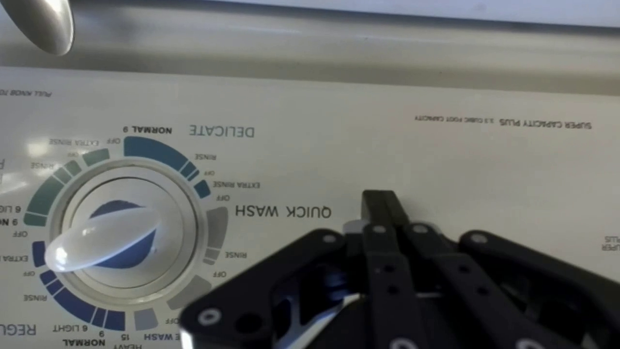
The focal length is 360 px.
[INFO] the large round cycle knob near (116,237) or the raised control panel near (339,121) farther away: The raised control panel
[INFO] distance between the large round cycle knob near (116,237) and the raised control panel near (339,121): 11 cm
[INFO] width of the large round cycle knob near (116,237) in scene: 6 cm
